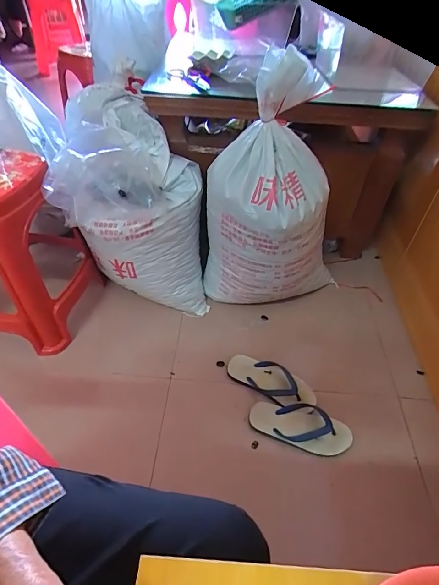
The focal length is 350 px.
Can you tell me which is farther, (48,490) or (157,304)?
(157,304)

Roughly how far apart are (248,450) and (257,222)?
0.523 meters

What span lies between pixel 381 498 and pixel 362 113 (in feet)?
3.027

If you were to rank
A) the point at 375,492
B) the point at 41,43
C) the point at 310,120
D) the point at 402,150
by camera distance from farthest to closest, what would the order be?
the point at 41,43 > the point at 402,150 > the point at 310,120 > the point at 375,492

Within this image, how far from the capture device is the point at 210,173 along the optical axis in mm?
884

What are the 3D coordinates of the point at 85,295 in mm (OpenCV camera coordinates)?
(-398, 10, 1051)

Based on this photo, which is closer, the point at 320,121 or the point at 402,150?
the point at 320,121

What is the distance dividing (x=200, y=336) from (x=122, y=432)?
1.051ft

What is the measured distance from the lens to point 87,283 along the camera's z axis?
1.057m

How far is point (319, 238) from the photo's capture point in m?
0.924

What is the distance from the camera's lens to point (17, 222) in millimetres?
787

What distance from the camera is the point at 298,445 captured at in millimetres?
804

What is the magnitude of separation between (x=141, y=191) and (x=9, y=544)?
0.713 m

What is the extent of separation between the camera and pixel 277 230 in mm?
816

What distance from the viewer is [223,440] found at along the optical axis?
826 millimetres

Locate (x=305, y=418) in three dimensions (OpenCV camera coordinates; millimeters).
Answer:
(203, 297, 839)

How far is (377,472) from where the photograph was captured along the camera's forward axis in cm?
79.5

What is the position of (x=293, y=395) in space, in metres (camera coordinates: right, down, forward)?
(0.181, 0.252, 0.866)

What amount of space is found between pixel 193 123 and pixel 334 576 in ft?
4.329

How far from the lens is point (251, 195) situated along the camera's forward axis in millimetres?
802

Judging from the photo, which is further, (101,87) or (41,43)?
(41,43)

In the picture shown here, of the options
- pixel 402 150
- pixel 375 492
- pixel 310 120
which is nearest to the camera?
pixel 375 492

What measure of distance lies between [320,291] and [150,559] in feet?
3.208
